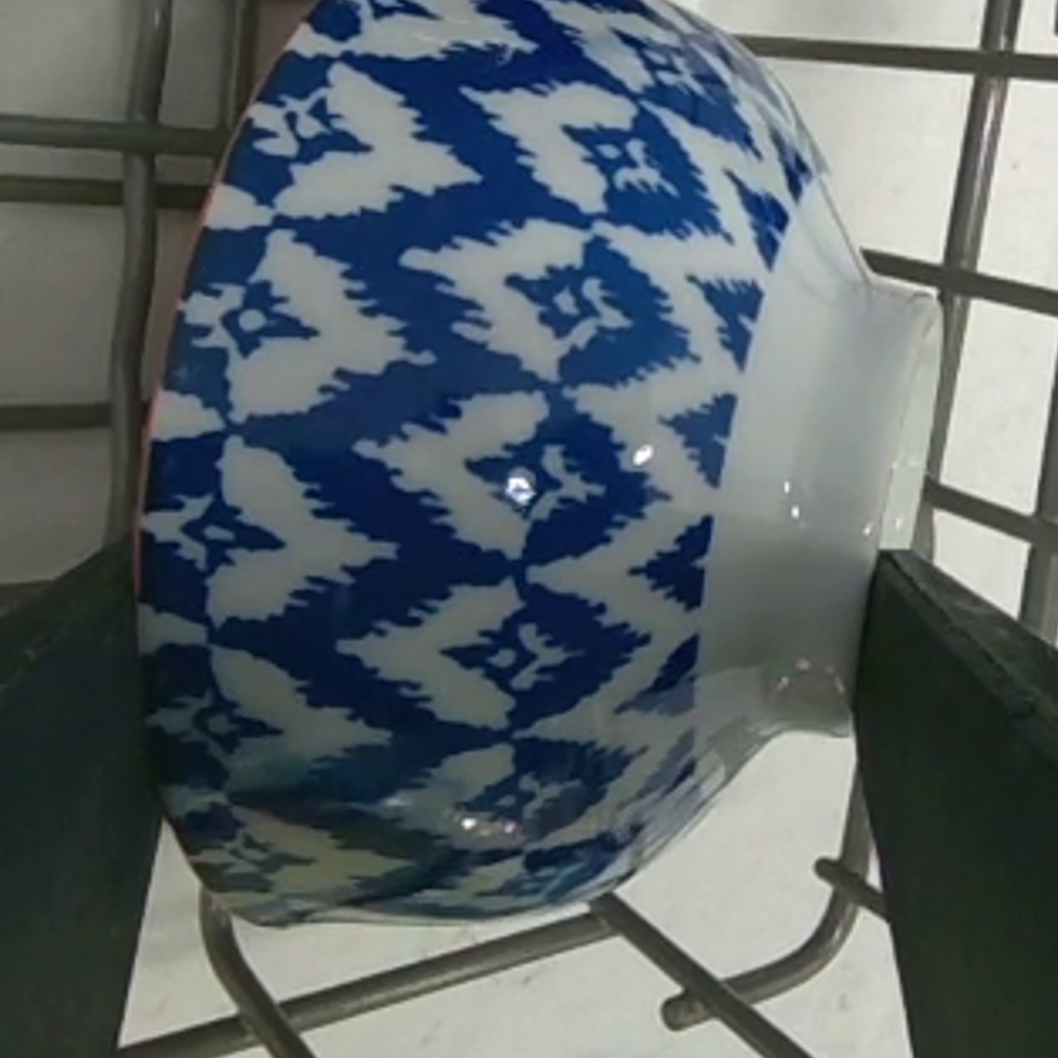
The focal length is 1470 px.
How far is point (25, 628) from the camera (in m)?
0.11
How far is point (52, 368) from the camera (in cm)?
18.6
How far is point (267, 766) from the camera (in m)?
0.12
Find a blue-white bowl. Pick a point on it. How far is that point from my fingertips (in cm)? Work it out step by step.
Where the fingertips would meet: pixel (512, 558), depth ~ 14.9 cm
Blue-white bowl: pixel (537, 429), depth ~ 11.1 cm
Ahead = object depth - fingertip depth = 11.1 - 14.9 = -3.8 cm
Right of the fingertips ~ 0.3 cm
Down from the fingertips ~ -1.4 cm
Straight-line distance = sqrt(ahead**2 + right**2 + down**2) = sqrt((-3.8)**2 + 0.3**2 + (-1.4)**2) = 4.1 cm
